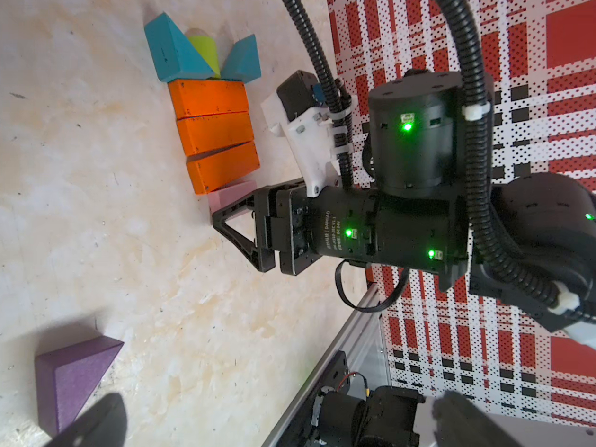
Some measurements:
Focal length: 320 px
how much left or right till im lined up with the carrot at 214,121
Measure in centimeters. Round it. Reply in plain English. The lateral offset of the carrot at 214,121 from the gripper fingertips is 6 cm to the left.
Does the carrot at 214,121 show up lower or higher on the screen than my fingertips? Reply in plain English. In the picture, the carrot at 214,121 appears higher than the fingertips.
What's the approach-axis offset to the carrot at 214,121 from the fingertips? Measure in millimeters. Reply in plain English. Ignoring sideways offset, the carrot at 214,121 is ahead of the fingertips along the tool axis by 247 mm.
